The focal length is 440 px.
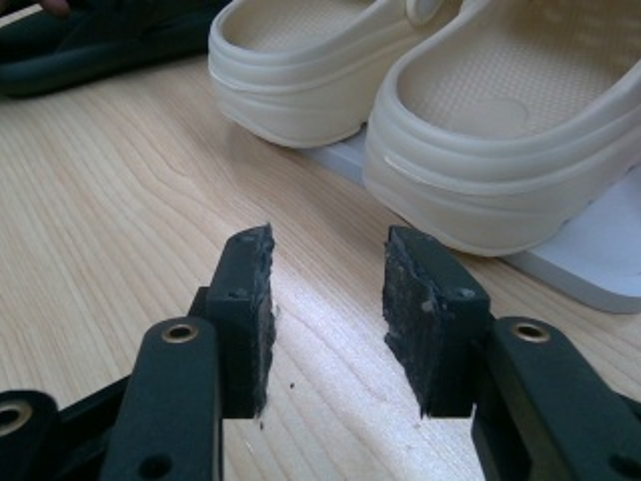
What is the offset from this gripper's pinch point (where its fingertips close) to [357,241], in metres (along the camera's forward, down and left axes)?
(0.091, -0.006, -0.015)

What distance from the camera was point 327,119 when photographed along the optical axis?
0.206 meters

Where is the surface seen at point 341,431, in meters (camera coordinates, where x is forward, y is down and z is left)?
(0.154, 0.067, -0.007)

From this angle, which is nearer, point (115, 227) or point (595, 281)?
point (595, 281)

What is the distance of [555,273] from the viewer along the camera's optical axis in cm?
17.8

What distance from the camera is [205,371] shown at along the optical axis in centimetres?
6.2

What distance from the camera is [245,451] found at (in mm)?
151

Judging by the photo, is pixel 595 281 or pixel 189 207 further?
pixel 189 207

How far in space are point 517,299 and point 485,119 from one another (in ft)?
0.247

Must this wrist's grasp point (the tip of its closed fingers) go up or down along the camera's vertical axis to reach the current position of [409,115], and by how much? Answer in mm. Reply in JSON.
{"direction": "up", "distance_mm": 50}

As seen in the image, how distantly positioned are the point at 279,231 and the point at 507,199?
10.2 cm

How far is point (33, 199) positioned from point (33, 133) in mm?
65

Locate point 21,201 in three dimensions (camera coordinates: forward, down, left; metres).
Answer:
(0.235, -0.022, 0.170)

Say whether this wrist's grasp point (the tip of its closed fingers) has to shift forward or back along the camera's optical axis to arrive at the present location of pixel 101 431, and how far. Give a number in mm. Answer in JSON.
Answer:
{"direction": "back", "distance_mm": 49}

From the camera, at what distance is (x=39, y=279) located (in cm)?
20.2

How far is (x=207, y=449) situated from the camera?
4.9 cm

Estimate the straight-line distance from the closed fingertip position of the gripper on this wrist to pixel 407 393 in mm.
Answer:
75

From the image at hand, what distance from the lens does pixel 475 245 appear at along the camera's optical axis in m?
0.169

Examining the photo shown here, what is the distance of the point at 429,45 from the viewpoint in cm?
18.0

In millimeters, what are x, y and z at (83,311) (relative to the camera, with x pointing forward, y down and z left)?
(190, 32, 107)

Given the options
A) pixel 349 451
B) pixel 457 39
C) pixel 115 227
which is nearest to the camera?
pixel 349 451

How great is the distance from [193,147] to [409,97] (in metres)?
0.133

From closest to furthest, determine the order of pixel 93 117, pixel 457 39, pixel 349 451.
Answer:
pixel 349 451 < pixel 457 39 < pixel 93 117

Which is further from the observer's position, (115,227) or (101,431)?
(115,227)

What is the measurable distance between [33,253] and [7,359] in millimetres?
58

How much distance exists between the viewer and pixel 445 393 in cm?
8.1

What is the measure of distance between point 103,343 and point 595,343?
0.195m
